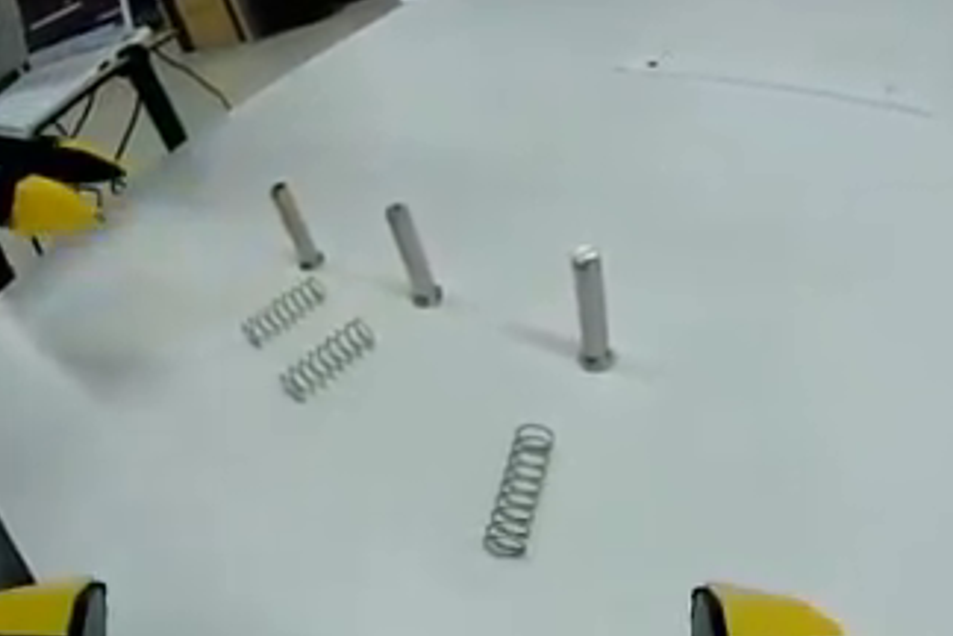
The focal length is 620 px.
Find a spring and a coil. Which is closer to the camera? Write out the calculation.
Spring: pixel (522, 487), depth ≈ 23.3 cm
Coil: pixel (292, 304), depth ≈ 37.1 cm
Compare the depths: 23.3 < 37.1
Closer to the camera: spring
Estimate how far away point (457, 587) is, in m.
0.21
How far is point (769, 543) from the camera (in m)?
0.18
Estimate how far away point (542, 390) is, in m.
0.27
